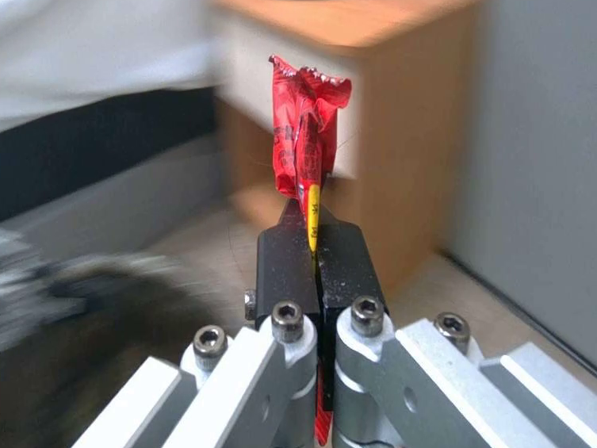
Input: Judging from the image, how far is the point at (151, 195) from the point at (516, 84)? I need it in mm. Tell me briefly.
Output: The distance is about 781 millimetres.
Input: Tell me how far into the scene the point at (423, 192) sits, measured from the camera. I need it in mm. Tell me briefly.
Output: 740 millimetres, roughly.
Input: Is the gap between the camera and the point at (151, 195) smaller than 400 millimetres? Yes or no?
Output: no
